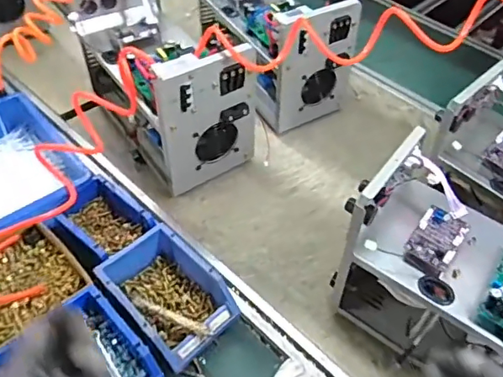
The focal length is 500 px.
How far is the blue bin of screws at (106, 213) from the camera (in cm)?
80.7
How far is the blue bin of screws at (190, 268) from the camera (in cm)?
72.0
